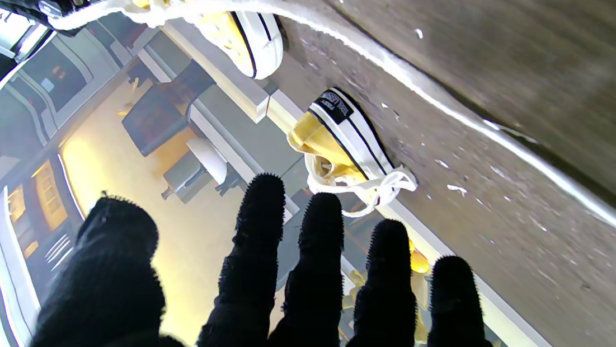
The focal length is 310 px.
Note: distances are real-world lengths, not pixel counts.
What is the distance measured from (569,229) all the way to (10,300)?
1.06 metres

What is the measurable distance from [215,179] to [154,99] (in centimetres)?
29.6

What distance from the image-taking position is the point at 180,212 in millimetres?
641

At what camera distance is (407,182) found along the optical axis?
341 mm

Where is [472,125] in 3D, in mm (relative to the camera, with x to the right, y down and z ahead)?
(82, -24, 154)

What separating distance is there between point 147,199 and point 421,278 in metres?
0.58

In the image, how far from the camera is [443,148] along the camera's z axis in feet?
0.68

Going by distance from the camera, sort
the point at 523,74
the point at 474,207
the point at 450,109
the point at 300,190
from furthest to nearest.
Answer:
the point at 300,190 → the point at 474,207 → the point at 450,109 → the point at 523,74

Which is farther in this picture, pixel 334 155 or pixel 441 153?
pixel 334 155

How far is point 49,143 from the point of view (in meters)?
0.82

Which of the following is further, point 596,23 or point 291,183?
point 291,183

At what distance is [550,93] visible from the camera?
0.10m

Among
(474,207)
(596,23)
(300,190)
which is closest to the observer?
(596,23)

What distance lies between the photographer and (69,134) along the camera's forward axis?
2.653 feet

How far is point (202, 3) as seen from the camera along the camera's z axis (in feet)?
0.68

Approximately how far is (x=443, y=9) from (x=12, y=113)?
1.23m

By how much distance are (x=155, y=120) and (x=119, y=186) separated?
177 millimetres

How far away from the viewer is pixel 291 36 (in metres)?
0.29

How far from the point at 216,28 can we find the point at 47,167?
0.83 m

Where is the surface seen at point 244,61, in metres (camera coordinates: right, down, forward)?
(-0.060, -0.105, 0.292)

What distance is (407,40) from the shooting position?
5.83 inches

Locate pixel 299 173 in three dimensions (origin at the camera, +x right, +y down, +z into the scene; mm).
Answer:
(-17, 2, 598)
